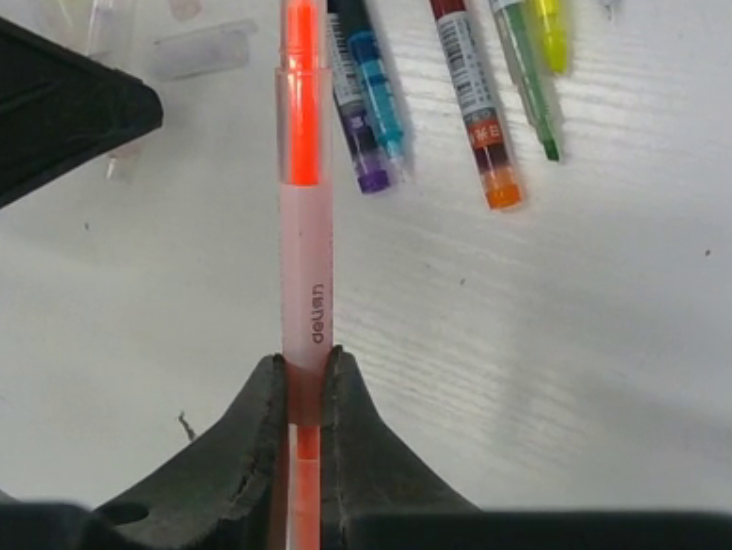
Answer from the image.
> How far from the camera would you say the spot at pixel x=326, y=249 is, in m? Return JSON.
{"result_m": 0.135}
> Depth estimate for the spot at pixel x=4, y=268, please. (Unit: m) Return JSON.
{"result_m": 0.318}
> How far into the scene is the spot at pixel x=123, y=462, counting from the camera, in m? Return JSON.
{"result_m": 0.293}
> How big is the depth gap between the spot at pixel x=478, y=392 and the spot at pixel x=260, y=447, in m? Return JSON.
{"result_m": 0.130}
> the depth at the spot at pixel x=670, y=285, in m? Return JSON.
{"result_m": 0.198}
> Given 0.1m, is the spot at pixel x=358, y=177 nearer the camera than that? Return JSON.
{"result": false}
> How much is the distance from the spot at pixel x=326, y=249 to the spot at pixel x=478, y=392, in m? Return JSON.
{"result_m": 0.106}
